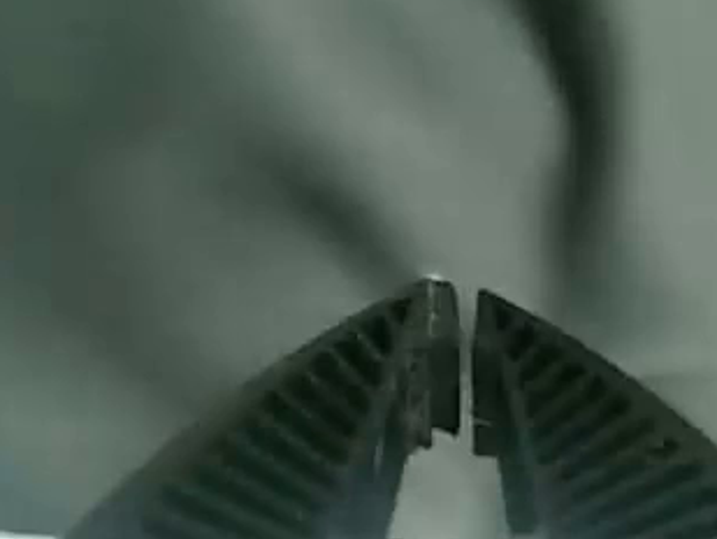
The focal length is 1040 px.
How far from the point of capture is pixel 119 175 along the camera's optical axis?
224 mm

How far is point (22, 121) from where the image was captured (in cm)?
22.5

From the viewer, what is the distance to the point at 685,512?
9.1cm

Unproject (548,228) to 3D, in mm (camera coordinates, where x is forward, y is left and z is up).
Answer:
(222, -41, 8)

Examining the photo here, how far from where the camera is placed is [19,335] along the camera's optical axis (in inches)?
9.24

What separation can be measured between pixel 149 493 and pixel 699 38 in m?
0.158

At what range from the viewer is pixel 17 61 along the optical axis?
22.2 cm

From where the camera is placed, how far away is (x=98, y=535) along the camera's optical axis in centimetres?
9.6

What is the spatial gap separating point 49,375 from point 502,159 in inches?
4.13

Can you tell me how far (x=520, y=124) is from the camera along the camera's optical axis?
218mm

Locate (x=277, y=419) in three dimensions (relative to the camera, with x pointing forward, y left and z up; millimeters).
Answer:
(110, 8, -15)

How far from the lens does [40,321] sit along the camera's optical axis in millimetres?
234

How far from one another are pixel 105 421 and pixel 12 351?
0.079 feet

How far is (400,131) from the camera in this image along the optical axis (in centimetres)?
21.7

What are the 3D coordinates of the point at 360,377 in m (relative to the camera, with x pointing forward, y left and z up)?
(0.116, 0.000, -0.012)

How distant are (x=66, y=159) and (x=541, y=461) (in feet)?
0.500
